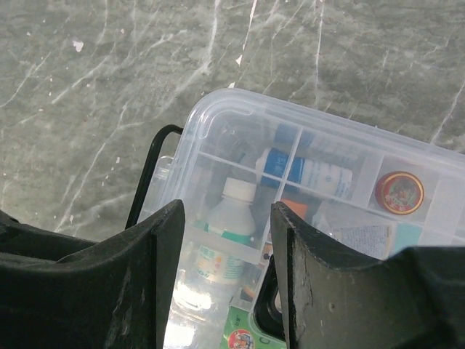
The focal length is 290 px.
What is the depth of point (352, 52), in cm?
27.8
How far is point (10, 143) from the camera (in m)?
0.32
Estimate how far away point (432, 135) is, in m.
0.27
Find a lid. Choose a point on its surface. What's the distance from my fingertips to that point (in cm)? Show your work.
Where the fingertips would meet: pixel (232, 204), depth ≈ 14.9 cm
Lid: pixel (237, 189), depth ≈ 16.3 cm
Ahead = object depth - fingertip depth = 16.3 - 14.9 = 1.4 cm
Right of the fingertips ≈ 0.3 cm
Down from the fingertips ≈ -0.7 cm
Straight-line distance = √(ahead² + right² + down²) = √(1.4² + 0.3² + (-0.7)²) = 1.6 cm
